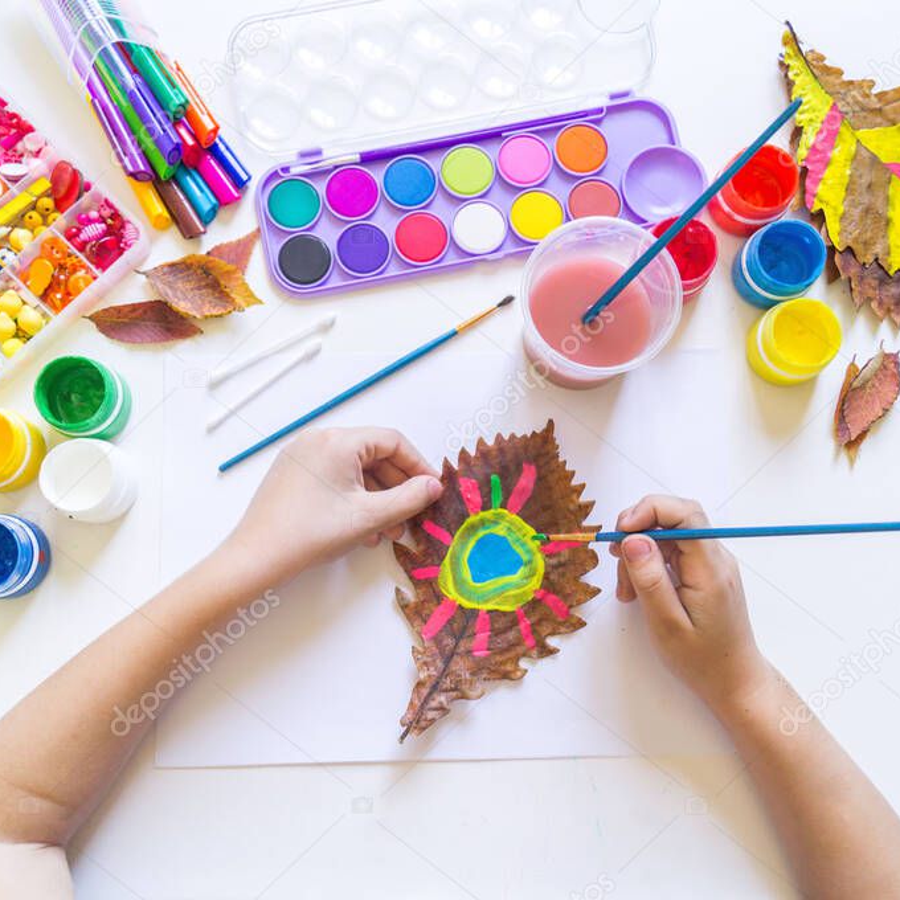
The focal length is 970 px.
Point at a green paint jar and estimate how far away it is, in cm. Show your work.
Pixel: (82, 399)
Opposite edges: (36, 377), (129, 417)
Span in pixels = √((129 − 36)² + (417 − 377)²) = 101 px
Actual span ≈ 4.7 cm
Depth = focal length × actual span ÷ span in pixels = 970 × 4.7 ÷ 101 = 45.1 cm
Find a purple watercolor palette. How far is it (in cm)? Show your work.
Pixel: (469, 193)
Opposite edges: (265, 238), (687, 154)
Span in pixels = √((687 − 265)² + (238 − 154)²) = 430 px
Actual span ≈ 21.5 cm
Depth = focal length × actual span ÷ span in pixels = 970 × 21.5 ÷ 430 = 48.5 cm
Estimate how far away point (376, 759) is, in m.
0.434
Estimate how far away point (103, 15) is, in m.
0.461
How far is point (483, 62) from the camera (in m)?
0.497
